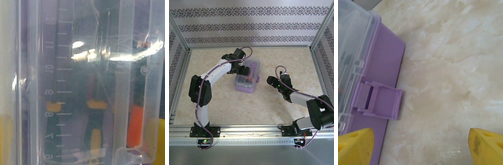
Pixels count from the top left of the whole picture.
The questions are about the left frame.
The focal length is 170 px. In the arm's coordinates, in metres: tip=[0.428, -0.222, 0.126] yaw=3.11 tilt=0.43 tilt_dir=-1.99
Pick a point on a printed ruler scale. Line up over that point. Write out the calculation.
Printed ruler scale: at (55, 68)
Going straight down, the gripper lands at: (77, 125)
Offset right in the image ≈ -0.011 m
Offset up in the image ≈ 0.032 m
Image right, in the arm's axes = (cos(yaw), sin(yaw)) = (cos(3.11), sin(3.11)) = (-1.000, 0.032)
Image up, in the arm's axes = (-sin(yaw), cos(yaw)) = (-0.032, -1.000)
Move = offset right × image right + offset up × image up = -0.011 × (-1.000, 0.032) + 0.032 × (-0.032, -1.000) = (0.010, -0.032) m
Target = tip + move = (0.428, -0.222) + (0.010, -0.032) = (0.438, -0.254) m
Distance to move = √(0.010² + (-0.032)²) = 0.034 m
Lined up before moving (within 0.02 m)? 0.034 ≥ 0.02, so no
